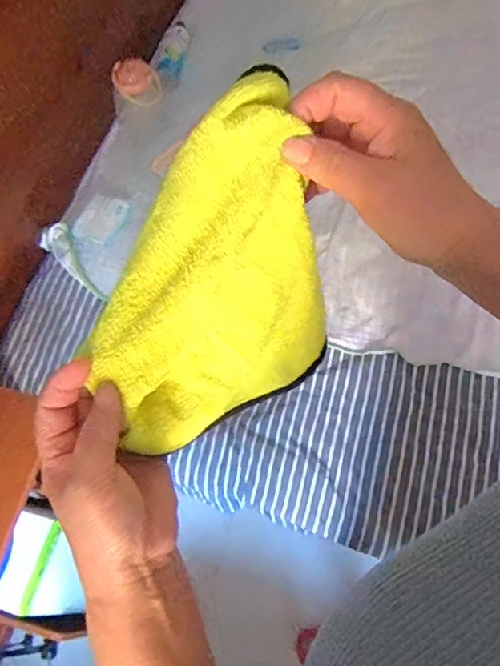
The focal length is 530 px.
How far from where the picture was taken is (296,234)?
33.1cm

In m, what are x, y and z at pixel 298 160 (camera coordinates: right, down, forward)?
(0.028, -0.098, 0.301)

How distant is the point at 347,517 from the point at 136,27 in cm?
143.7

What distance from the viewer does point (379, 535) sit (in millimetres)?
898

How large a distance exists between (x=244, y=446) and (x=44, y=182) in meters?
0.87

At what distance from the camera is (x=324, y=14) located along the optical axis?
1.64m

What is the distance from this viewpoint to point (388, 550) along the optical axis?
2.894 ft

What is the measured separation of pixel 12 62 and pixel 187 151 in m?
1.21

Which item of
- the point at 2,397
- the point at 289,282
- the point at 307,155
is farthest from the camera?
the point at 2,397

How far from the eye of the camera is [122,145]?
134.2 cm

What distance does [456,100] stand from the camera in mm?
1313

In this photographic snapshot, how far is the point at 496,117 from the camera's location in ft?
4.17

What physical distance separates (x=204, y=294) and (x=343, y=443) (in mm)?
694

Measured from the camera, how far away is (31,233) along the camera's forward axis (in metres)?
1.29

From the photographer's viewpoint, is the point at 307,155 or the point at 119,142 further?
the point at 119,142

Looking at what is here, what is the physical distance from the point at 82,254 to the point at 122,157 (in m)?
0.33

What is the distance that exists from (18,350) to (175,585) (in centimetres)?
89.8

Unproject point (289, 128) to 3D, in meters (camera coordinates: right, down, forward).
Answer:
(0.022, -0.114, 0.294)

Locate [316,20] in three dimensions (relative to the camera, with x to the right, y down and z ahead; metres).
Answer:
(0.208, -0.972, 1.644)

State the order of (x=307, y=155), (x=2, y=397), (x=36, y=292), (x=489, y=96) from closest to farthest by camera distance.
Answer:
1. (x=307, y=155)
2. (x=2, y=397)
3. (x=36, y=292)
4. (x=489, y=96)

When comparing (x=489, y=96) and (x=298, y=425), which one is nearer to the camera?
(x=298, y=425)

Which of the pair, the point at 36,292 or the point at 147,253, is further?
the point at 36,292

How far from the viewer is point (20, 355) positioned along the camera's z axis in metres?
1.10
